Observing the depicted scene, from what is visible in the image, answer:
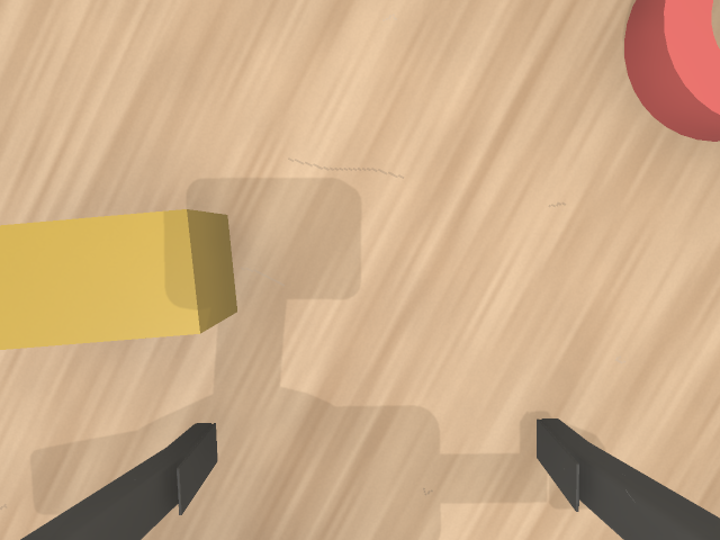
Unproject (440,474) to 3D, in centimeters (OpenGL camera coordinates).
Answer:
(2.5, -6.3, -15.1)

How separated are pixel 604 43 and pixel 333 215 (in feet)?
0.303

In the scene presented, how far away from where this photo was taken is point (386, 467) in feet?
0.496

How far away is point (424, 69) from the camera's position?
14.2 centimetres

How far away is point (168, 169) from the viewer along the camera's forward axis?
0.146 meters

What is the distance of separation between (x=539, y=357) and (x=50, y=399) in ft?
0.494

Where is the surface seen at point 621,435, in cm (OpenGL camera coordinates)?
(7.9, -5.0, -14.9)

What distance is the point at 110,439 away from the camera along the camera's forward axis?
0.152m

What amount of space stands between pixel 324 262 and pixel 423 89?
58 mm

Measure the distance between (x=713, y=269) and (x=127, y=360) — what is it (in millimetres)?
178

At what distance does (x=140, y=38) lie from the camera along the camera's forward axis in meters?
0.143

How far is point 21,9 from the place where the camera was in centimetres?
14.3

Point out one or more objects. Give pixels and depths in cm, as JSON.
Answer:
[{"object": "block", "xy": [115, 278], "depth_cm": 11.5}]

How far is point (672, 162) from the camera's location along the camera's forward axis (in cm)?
14.3

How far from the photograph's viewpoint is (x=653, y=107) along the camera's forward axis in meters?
0.139
